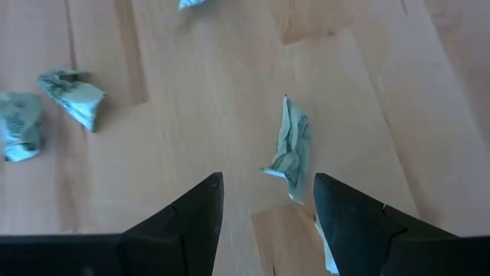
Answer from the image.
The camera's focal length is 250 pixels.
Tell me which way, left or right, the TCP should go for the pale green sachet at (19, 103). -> Left.
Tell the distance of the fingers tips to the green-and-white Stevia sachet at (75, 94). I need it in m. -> 0.120 metres.
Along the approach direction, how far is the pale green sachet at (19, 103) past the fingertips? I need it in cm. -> 4.9 centimetres.
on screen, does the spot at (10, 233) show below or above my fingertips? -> Below.
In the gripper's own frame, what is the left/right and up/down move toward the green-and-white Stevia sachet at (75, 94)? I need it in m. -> Left: 0.107 metres; up: 0.032 metres.
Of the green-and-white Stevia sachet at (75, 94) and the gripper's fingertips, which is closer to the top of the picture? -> The green-and-white Stevia sachet at (75, 94).
